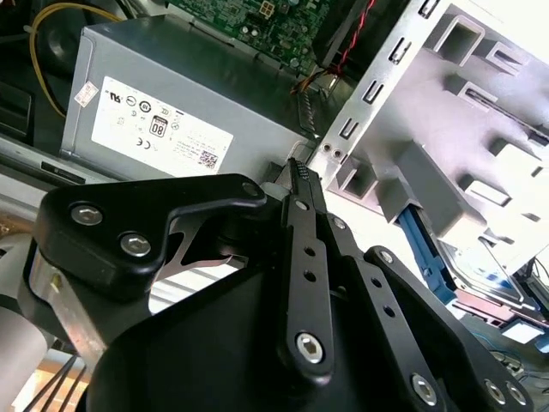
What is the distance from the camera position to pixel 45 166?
20.6cm

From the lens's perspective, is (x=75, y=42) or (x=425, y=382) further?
(x=75, y=42)

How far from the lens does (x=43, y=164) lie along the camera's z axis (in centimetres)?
20.5

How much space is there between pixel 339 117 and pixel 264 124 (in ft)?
0.14

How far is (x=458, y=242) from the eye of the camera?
0.25m

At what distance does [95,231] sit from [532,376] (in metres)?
2.53

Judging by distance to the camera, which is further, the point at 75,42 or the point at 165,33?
the point at 75,42

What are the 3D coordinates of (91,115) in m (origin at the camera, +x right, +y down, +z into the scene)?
(-0.106, -0.051, 0.197)

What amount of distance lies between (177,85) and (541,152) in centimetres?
37.4

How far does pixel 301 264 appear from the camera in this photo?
0.09 metres

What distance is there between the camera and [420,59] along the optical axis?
0.31 meters

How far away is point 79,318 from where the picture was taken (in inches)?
2.79

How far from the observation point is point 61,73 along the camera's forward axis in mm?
325

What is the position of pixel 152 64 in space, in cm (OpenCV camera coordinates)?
(-6.5, -7.4, 18.1)

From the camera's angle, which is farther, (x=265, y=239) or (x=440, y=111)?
(x=440, y=111)

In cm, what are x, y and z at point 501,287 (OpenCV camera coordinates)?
(19.8, 7.3, 29.2)

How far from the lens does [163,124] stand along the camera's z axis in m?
0.20

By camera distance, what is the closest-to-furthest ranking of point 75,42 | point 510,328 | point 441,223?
1. point 441,223
2. point 510,328
3. point 75,42

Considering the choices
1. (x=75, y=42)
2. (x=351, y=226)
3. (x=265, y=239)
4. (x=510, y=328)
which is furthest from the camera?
(x=351, y=226)

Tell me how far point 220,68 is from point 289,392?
8.62 inches

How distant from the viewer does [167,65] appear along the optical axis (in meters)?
0.18

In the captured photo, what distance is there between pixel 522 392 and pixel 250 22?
0.30 metres

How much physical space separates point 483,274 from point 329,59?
24.1 cm
